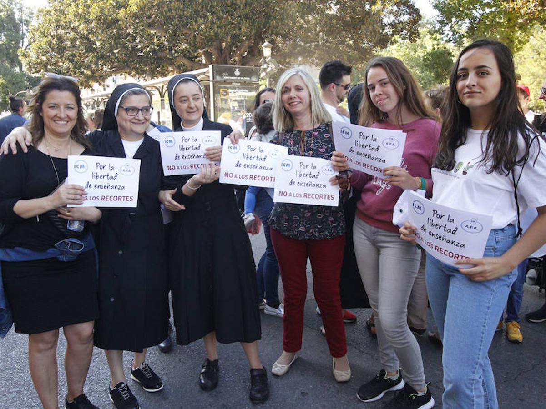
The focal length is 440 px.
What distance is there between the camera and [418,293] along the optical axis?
339cm

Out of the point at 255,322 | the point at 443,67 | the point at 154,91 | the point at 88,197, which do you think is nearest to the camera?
the point at 88,197

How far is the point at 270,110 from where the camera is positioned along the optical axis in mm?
3895

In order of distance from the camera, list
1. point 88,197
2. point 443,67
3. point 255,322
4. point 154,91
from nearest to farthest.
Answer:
point 88,197 → point 255,322 → point 443,67 → point 154,91

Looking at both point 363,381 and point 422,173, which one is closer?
point 422,173

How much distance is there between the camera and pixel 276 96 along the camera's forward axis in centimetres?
296

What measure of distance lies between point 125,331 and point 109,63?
20.7 meters

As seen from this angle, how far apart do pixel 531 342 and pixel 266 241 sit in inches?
94.3

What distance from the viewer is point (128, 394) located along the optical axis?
279cm

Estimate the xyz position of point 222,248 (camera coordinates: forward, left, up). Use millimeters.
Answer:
(2843, 333, -288)

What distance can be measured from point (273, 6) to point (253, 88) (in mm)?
4392

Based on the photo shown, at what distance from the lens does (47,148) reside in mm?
2430

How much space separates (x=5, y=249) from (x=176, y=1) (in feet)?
59.8

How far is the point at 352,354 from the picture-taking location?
11.4 feet

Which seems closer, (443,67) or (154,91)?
(443,67)

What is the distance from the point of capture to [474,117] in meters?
2.00

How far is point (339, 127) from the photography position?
2631mm

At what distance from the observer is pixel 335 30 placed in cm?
1869

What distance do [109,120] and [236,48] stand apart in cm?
1902

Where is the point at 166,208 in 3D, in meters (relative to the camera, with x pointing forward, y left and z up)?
(2.79, 0.69, -0.03)

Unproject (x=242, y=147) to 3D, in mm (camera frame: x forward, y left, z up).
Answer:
(2690, 188, 351)

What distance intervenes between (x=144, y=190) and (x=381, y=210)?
1.44m

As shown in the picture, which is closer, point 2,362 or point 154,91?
point 2,362
